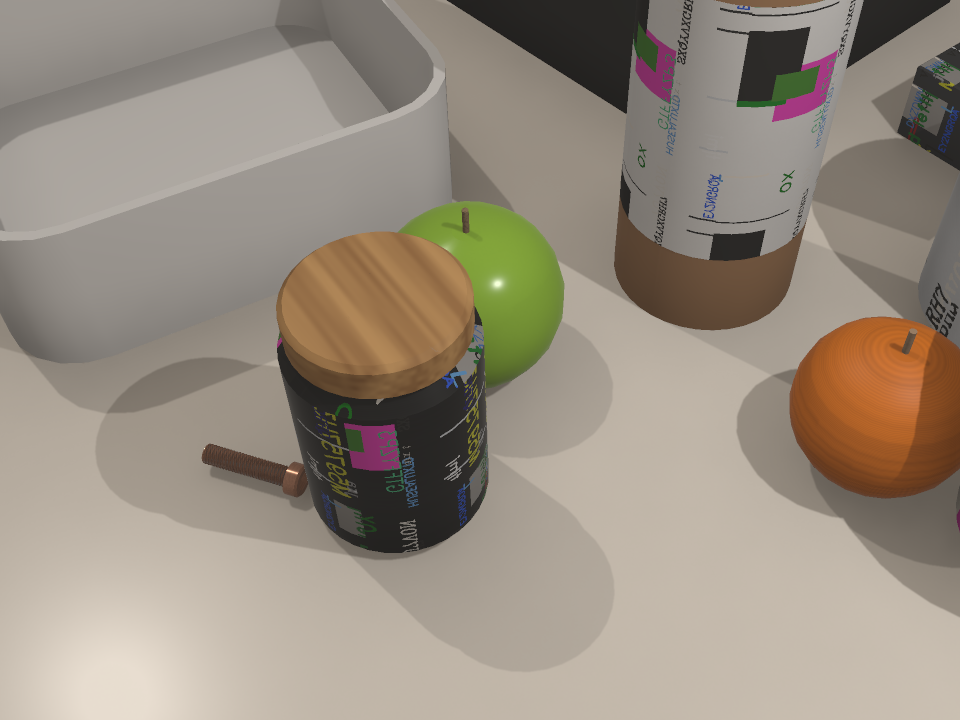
Q: What's the range from the camera to the bolt seen at column 258, row 468? Roughly is fine.
A: About 417 mm from the camera.
Q: Along the viewing direction, how far away is pixel column 844, row 267? Roughly is fine.
A: Roughly 490 mm.
Q: how far apart pixel column 4, row 143 and pixel column 443, row 239
Roughly is fine.
A: About 271 mm.
Q: Tell me the distance between the camera and the jar seen at column 386, row 388. Roughly is fine.
A: It's about 332 mm away.
